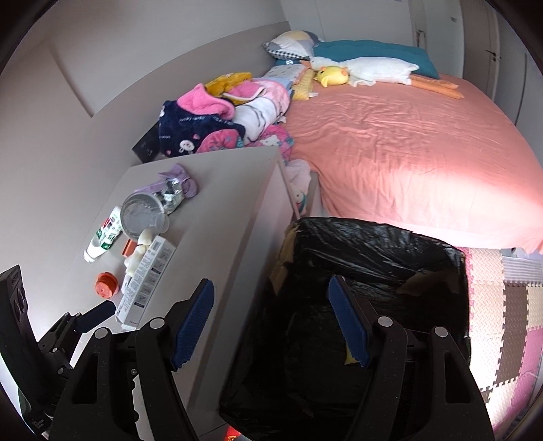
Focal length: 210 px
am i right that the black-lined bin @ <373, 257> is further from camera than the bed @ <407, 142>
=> No.
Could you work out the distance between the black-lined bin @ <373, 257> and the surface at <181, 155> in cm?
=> 56.7 cm.
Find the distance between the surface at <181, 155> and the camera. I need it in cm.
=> 55.1 cm.
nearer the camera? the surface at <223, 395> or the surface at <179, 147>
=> The surface at <223, 395>.
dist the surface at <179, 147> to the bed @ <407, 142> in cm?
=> 82.5 cm.
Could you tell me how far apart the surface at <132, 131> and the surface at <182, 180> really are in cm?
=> 40.0 cm.
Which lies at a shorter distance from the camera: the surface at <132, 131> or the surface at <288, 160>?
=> The surface at <132, 131>.
